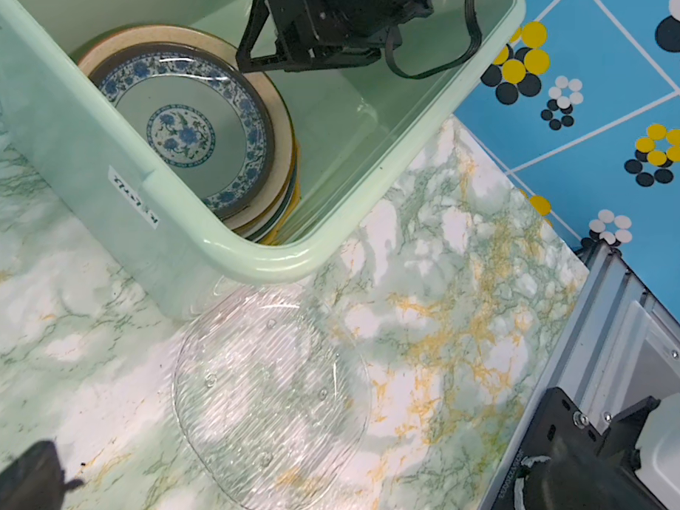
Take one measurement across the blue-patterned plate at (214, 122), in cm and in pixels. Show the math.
Physical span ≈ 17.0 cm
Edge pixels: (130, 29), (281, 189)
Span in pixels = √((281 - 130)² + (189 - 29)²) = 220 px
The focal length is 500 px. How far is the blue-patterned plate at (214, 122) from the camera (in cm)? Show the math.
Distance from the camera = focal length · physical span / span in pixels = 500 · 17.0 / 220 = 38.6 cm
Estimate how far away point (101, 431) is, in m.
0.324
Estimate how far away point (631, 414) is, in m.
0.355
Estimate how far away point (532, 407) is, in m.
0.469
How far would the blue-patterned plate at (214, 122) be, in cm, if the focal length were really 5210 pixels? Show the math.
Distance from the camera = focal length · physical span / span in pixels = 5210 · 17.0 / 220 = 402.6 cm
